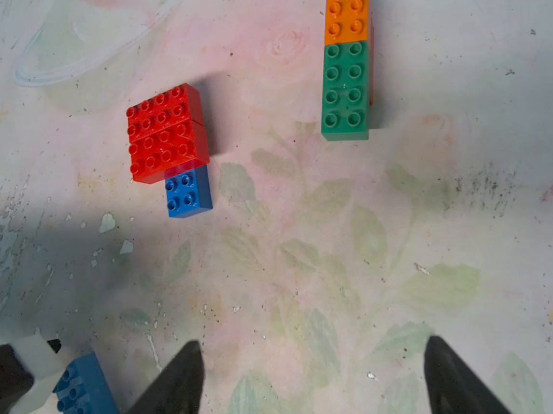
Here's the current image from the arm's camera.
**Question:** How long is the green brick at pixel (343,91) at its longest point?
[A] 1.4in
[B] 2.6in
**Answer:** [B]

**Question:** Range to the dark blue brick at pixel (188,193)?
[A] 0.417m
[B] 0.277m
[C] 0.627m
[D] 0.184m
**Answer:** [B]

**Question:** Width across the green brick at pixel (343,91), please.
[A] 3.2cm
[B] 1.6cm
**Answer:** [A]

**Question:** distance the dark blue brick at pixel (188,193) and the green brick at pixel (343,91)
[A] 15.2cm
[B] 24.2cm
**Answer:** [A]

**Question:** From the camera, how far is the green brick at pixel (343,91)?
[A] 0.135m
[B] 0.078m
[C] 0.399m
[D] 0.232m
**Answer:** [D]

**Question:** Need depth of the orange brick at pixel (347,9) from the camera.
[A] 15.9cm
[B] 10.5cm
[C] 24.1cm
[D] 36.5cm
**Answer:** [C]

